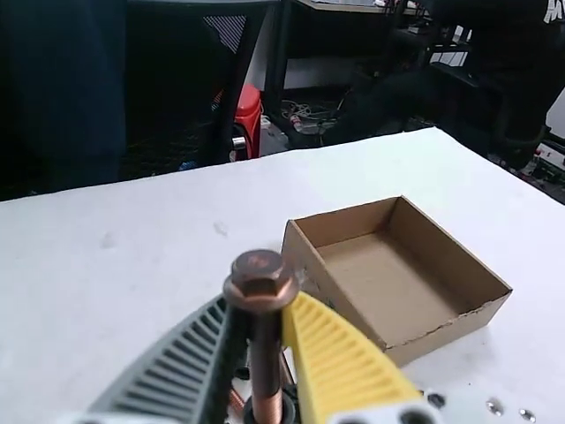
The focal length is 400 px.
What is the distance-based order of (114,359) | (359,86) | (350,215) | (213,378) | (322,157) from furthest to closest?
(359,86)
(322,157)
(350,215)
(114,359)
(213,378)

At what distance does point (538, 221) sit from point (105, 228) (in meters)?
0.624

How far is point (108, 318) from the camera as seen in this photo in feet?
1.247

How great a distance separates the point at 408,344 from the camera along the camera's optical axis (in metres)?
0.345

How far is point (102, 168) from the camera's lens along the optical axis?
25.72 inches

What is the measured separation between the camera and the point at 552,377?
1.275ft

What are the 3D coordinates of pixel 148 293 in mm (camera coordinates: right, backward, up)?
(-138, -407, -81)

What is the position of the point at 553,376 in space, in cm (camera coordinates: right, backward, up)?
(26.4, -39.0, -15.9)

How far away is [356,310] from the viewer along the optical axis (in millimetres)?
361

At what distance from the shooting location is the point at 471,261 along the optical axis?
0.439 metres

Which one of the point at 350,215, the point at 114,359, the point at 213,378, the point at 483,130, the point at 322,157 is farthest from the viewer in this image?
the point at 483,130

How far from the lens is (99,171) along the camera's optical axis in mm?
654

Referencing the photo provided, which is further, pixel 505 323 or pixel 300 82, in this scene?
pixel 300 82

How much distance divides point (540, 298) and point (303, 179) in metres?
0.352

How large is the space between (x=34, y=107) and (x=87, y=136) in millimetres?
77

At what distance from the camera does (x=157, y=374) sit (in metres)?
0.087

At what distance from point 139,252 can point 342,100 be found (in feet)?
7.311

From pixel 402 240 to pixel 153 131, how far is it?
19.59 inches

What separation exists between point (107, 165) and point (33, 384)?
1.328 feet

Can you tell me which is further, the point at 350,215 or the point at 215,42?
the point at 215,42

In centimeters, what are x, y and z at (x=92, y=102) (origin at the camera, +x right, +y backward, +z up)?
(-28.0, -58.5, 16.3)

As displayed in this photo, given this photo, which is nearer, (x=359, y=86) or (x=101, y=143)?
(x=101, y=143)

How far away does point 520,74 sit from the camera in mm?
1367
